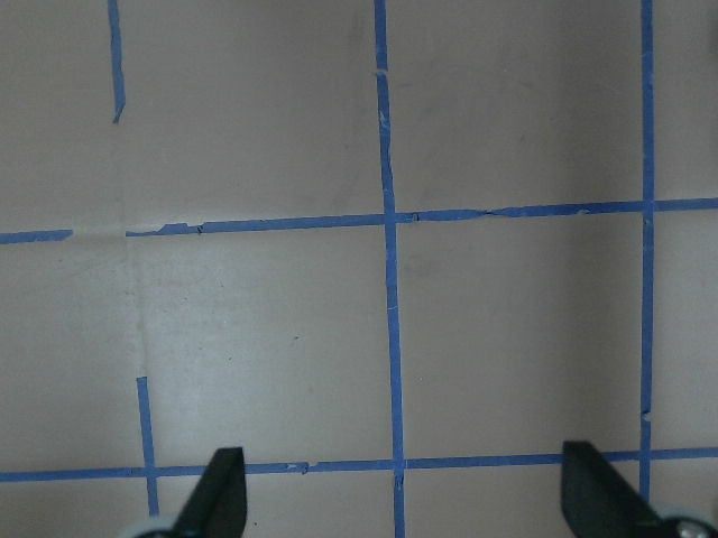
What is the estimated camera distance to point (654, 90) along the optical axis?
0.46 m

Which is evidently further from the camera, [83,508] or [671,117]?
[83,508]

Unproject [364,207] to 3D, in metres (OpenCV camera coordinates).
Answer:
(-0.002, -0.053, 0.480)

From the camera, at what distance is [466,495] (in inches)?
19.87

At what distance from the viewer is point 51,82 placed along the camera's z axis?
0.47 meters

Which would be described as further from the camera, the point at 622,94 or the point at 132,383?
the point at 132,383

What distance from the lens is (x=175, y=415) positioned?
0.50 metres

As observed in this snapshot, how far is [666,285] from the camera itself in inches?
18.88

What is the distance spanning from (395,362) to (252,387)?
0.456 ft

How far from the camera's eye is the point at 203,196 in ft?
1.58

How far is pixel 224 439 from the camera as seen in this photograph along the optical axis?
505mm

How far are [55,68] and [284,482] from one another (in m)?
0.45

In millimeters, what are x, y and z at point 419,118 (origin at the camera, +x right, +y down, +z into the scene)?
(48, -134, 470)

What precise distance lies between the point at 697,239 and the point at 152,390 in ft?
1.75

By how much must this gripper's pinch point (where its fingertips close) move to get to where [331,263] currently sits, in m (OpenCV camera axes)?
(-0.043, -0.061, 0.326)

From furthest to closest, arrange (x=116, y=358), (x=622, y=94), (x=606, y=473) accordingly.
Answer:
(x=116, y=358) > (x=622, y=94) > (x=606, y=473)

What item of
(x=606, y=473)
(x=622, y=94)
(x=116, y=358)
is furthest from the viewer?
(x=116, y=358)

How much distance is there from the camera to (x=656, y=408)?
0.49 metres

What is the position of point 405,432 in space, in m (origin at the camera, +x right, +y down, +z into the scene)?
(0.038, 0.161, 0.500)

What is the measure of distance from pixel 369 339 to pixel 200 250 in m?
0.18

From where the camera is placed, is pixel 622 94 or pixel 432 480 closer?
pixel 622 94

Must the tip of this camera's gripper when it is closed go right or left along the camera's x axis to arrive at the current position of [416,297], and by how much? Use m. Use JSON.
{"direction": "right", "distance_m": 0.037}

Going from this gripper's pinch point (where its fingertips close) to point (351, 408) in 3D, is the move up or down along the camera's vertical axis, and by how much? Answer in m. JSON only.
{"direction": "down", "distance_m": 0.078}

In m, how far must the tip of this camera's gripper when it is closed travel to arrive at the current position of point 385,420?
0.35

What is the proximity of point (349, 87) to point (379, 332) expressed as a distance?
0.744ft

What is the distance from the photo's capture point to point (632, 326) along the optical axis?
1.588 feet

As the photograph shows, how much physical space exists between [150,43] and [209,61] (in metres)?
0.06
